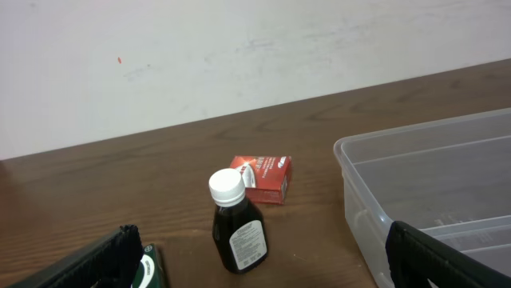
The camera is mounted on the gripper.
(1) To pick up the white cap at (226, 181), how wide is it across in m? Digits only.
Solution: 0.027
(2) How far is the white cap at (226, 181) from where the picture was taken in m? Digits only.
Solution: 0.222
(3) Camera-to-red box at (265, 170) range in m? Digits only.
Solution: 0.351
